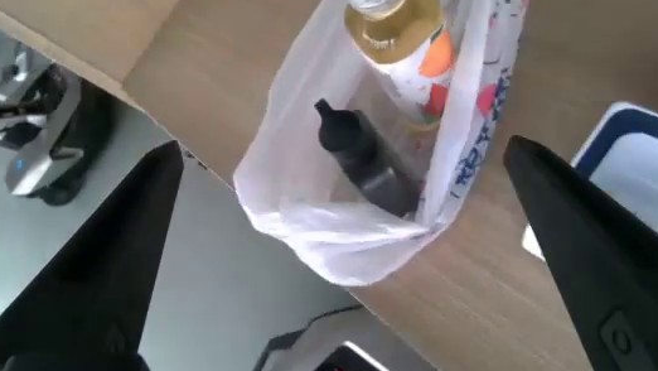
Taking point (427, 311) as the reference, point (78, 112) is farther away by 121 cm.
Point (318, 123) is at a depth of 38 cm.
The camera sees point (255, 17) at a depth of 53 cm.
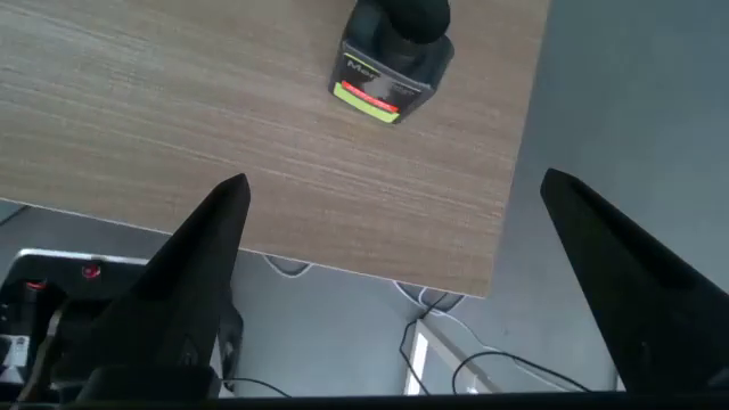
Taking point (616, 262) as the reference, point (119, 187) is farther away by 17 cm.
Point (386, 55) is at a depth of 20 cm.
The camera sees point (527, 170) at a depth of 116 cm.
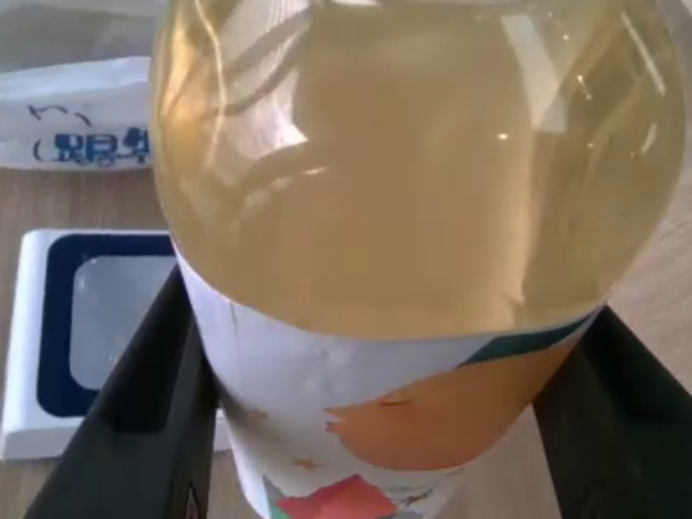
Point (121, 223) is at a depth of 31 cm.
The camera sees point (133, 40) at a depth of 37 cm.
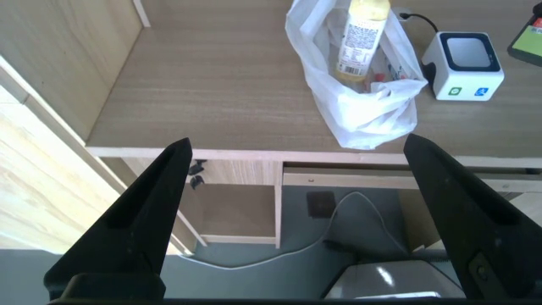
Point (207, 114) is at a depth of 45 cm.
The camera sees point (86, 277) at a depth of 6 cm.
